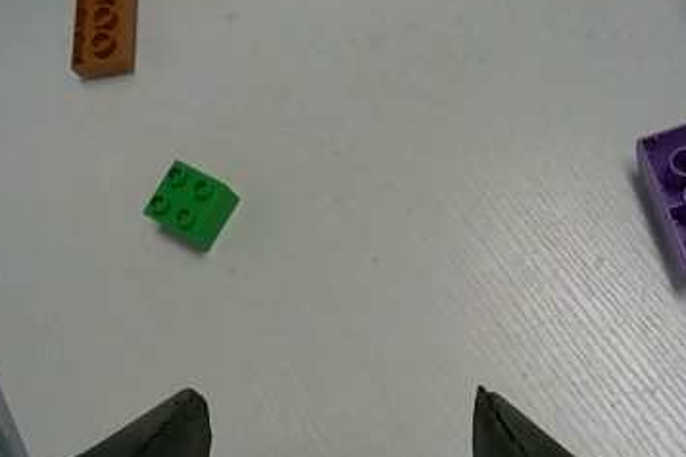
If the photo is revealed on screen with a downward wipe, which of the orange brick at pixel column 104, row 31 or the green brick at pixel column 193, row 204 shows up first? -> the orange brick
Once the picture is rotated 180 degrees, which would have the smaller top-origin y pixel value, the orange brick at pixel column 104, row 31 or the green brick at pixel column 193, row 204? -> the green brick
